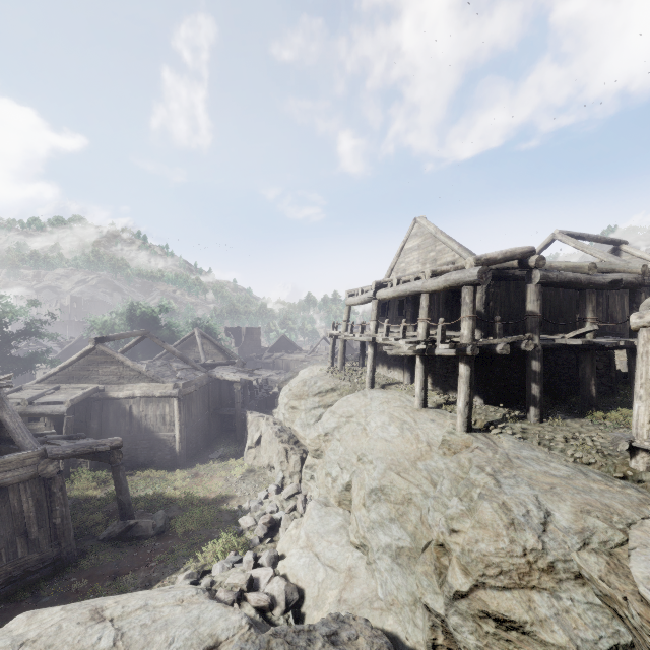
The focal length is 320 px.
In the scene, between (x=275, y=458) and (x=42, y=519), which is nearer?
(x=42, y=519)

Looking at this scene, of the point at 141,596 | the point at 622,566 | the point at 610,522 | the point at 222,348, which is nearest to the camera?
the point at 622,566

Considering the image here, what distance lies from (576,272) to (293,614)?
530 inches

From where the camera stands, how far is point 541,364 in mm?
10055

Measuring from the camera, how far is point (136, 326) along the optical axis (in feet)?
129

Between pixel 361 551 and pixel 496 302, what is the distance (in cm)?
980

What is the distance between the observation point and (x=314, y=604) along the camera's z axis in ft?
26.1

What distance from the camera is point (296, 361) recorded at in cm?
5216

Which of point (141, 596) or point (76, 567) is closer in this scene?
point (141, 596)

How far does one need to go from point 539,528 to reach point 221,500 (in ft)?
43.0

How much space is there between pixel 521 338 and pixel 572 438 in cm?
300

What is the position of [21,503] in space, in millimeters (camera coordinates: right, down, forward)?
(-8935, 5253, 9578)

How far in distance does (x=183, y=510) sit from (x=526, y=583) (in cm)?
1317

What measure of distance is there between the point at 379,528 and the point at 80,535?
1112 centimetres

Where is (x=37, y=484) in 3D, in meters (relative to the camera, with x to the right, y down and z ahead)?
(-8.80, 4.89, 9.94)

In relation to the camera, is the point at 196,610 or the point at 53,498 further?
the point at 53,498

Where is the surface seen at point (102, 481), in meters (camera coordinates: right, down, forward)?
(-11.50, 8.09, 16.77)

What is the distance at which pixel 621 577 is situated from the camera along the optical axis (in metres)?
4.70

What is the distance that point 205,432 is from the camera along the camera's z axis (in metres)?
23.2

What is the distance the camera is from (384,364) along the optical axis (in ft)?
63.8

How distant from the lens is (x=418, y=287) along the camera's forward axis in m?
12.5

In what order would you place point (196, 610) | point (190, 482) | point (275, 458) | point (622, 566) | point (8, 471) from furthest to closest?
point (190, 482) → point (275, 458) → point (8, 471) → point (196, 610) → point (622, 566)

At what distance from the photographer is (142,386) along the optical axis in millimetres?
19281
